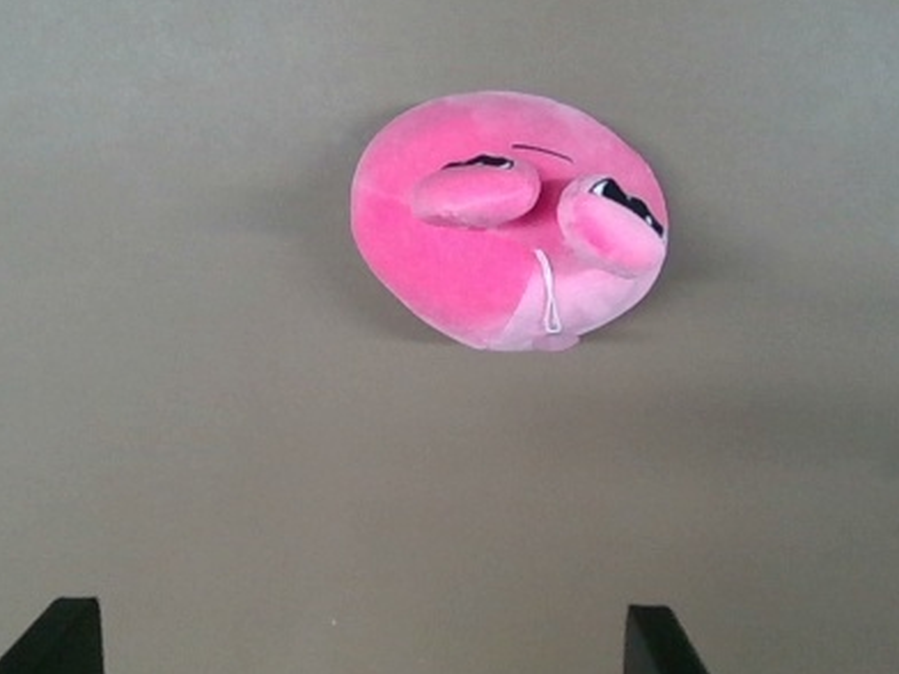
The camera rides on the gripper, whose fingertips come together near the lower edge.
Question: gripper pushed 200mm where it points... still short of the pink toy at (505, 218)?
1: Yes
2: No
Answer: 1

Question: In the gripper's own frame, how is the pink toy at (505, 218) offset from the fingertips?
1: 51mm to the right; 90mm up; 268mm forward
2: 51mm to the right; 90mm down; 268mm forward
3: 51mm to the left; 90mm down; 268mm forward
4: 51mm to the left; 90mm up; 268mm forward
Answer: 1

